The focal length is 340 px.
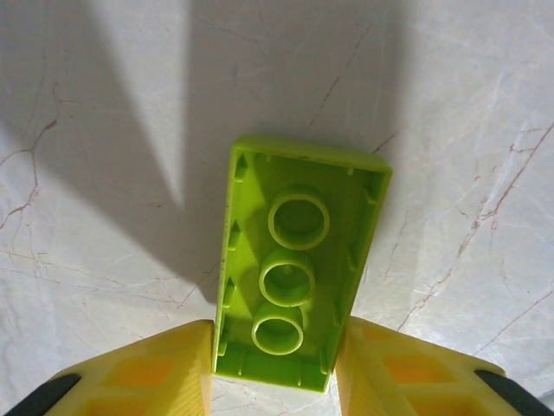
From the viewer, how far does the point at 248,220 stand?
0.258ft

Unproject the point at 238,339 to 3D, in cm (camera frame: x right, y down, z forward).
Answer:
(-0.9, 3.6, 9.4)

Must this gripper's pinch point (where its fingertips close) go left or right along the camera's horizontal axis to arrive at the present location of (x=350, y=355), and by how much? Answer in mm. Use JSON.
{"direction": "right", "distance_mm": 17}

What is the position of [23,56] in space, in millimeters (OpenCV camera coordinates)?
(-57, -35, 77)

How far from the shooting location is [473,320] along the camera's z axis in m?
0.094

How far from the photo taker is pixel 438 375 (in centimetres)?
6.6

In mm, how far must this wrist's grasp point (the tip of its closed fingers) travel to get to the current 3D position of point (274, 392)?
33

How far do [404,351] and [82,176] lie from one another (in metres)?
0.088

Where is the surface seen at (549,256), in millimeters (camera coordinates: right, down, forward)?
(69, 12, 84)

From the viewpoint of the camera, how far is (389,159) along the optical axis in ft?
0.258

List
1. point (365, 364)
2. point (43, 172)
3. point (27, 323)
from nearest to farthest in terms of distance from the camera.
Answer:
point (365, 364) → point (43, 172) → point (27, 323)

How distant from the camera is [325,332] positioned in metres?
0.090

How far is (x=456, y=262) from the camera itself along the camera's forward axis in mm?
87

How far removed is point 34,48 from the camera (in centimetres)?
7.6

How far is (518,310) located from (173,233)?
0.096 m

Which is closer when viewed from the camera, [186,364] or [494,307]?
[186,364]

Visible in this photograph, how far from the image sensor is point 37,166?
0.290 feet

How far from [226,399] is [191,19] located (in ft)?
0.378

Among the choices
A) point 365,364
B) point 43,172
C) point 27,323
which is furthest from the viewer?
point 27,323

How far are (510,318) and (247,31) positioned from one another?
0.328 ft

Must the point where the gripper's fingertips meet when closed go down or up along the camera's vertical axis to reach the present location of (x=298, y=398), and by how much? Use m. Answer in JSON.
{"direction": "down", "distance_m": 0.028}

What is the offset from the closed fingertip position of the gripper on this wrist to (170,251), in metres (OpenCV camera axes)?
(-0.029, -0.023, 0.002)

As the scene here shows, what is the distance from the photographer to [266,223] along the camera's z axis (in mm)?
78

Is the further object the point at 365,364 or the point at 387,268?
the point at 387,268

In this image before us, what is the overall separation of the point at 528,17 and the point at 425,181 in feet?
0.119
